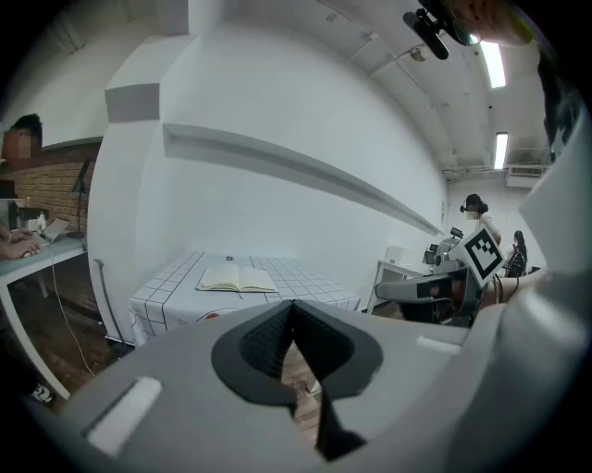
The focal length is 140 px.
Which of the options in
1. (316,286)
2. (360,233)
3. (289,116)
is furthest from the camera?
(360,233)

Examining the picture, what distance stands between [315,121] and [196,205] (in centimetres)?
91.9

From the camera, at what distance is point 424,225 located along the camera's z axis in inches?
81.77

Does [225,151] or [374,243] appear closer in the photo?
[225,151]

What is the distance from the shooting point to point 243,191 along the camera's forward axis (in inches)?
31.35

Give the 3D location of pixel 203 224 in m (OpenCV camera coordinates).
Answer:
(-0.533, -0.062, 0.728)

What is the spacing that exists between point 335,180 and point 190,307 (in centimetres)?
116.0

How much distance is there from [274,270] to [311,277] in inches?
7.85

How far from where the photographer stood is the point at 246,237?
2.778 ft

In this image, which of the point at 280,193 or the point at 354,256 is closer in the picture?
the point at 280,193

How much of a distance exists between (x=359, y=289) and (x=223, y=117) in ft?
5.953

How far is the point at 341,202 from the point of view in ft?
3.670

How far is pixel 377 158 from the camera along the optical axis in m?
1.075

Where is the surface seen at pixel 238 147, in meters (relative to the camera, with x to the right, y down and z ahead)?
(-0.347, -0.533, 0.732)

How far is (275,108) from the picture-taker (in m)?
0.650

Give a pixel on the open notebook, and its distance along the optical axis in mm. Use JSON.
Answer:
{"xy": [238, 278], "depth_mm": 512}

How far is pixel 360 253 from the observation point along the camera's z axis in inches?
51.15

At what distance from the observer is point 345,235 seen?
46.62 inches
